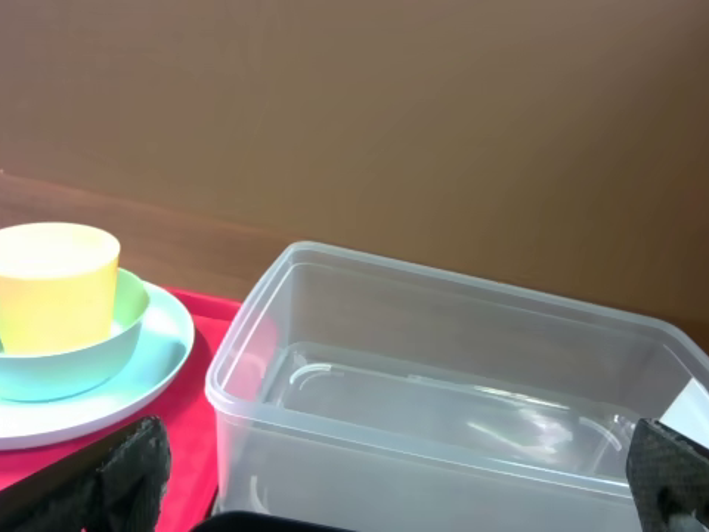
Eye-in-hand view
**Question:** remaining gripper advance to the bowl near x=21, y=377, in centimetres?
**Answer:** 14.9 centimetres

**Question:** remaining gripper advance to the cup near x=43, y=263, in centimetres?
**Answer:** 18.7 centimetres

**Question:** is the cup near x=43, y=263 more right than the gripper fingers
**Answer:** nope

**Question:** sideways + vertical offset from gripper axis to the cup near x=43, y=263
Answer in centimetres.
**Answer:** 21.5 centimetres to the left, 4.7 centimetres down

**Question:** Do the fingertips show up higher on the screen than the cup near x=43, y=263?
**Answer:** nope

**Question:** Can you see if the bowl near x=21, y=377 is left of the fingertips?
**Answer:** yep

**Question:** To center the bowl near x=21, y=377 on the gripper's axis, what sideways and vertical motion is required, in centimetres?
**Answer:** 21.9 centimetres to the left, 10.2 centimetres down

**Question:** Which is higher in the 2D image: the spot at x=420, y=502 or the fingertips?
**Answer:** the fingertips

